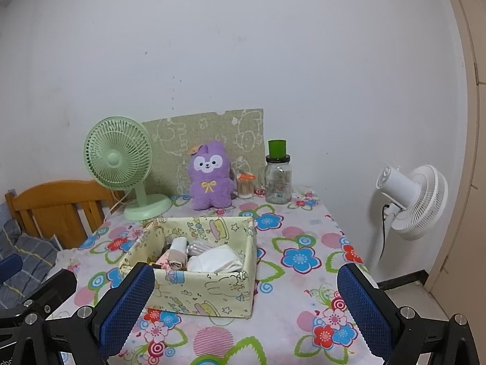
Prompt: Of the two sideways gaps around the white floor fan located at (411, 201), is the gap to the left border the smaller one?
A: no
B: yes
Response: A

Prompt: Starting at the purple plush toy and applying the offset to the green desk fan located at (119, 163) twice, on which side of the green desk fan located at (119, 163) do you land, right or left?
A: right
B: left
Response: B

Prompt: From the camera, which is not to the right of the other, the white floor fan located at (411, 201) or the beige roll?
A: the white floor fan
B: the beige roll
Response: B

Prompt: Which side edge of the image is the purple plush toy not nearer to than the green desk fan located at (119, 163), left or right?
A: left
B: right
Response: A

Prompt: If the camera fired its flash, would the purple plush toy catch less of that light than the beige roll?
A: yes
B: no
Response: A

